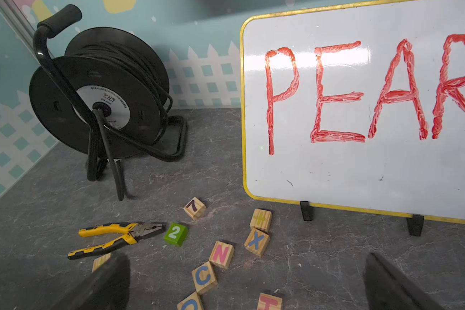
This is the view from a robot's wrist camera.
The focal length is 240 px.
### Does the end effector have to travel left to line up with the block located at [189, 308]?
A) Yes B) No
A) Yes

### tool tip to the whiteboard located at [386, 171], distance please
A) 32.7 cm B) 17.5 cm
A) 32.7 cm

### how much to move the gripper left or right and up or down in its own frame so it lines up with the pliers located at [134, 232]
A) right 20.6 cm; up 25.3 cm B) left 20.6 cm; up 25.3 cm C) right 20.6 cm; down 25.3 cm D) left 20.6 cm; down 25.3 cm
D) left 20.6 cm; down 25.3 cm

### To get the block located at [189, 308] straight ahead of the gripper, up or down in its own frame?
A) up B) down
B) down

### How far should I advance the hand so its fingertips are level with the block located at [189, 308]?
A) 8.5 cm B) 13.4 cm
B) 13.4 cm

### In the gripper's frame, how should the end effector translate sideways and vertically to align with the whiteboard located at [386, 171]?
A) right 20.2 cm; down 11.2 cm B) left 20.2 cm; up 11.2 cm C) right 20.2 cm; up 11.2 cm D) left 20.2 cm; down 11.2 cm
A) right 20.2 cm; down 11.2 cm

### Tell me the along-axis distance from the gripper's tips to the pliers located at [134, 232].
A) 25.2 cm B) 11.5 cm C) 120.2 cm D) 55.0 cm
A) 25.2 cm

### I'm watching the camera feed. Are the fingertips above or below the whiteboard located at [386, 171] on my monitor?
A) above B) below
B) below

